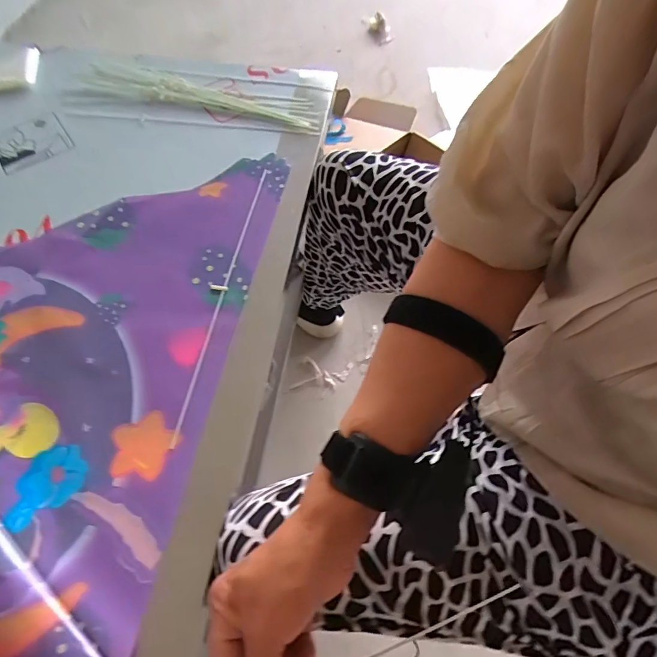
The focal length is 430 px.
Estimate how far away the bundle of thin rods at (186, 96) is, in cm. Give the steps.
Opposite edges: (83, 79), (316, 121)
Real size ~ 35.8 cm
Apparent size = sqrt((316 - 83)**2 + (121 - 79)**2) = 237 px
Depth = focal length * real size / apparent size = 430 * 35.8 / 237 = 65.0 cm
